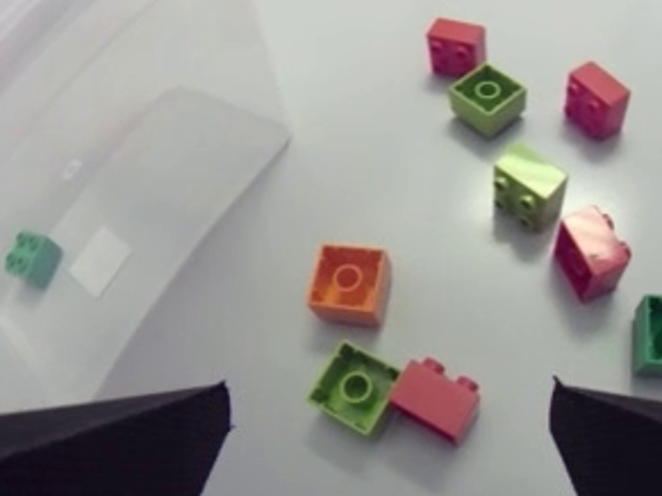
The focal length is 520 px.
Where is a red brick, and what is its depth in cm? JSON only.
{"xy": [433, 397], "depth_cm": 19.4}
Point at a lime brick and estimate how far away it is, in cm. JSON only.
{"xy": [356, 387], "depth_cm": 22.1}
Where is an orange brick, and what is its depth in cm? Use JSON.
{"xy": [349, 283], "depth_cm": 24.2}
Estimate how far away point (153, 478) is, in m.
0.071
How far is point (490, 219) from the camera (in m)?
0.260
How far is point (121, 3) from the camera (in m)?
0.145
